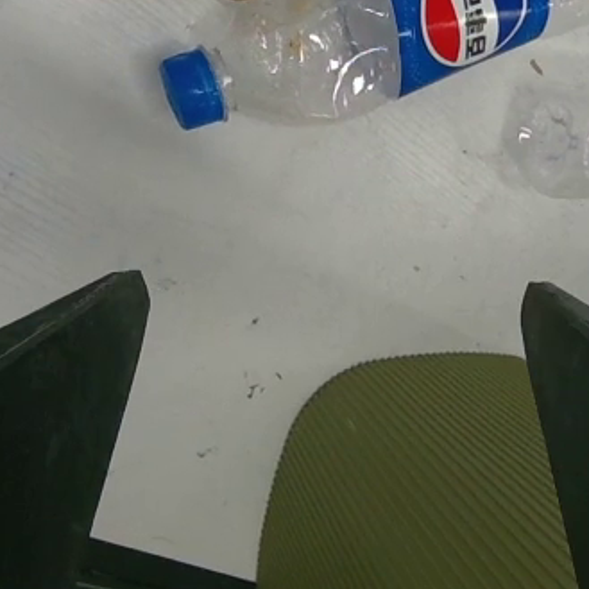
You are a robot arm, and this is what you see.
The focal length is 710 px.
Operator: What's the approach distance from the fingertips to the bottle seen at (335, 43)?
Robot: About 6.0 inches along the axis.
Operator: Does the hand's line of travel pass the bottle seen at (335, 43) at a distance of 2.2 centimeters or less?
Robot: No
